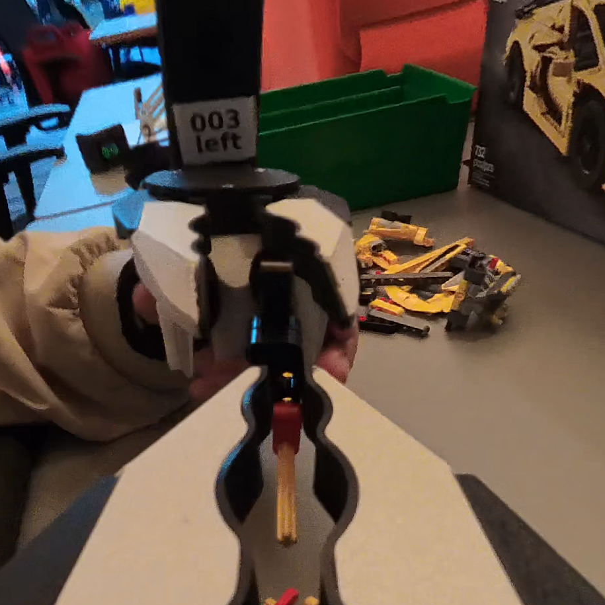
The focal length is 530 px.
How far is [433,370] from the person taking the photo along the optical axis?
0.380m

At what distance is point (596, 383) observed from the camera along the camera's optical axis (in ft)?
1.131

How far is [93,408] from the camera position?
35.9 cm

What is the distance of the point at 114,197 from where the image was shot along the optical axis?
0.848 meters

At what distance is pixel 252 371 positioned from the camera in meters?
0.126

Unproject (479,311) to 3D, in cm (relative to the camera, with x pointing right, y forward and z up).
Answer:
(13.0, 40.4, -1.1)

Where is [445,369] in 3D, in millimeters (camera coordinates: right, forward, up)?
(102, 380, -51)

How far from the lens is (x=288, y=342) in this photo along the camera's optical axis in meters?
0.139

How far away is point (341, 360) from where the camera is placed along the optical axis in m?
0.239

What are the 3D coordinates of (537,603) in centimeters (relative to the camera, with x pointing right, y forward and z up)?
(3.2, 6.5, -4.0)

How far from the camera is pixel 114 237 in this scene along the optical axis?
1.283ft

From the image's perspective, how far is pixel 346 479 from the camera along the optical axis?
0.091 metres

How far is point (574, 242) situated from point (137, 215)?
0.436m
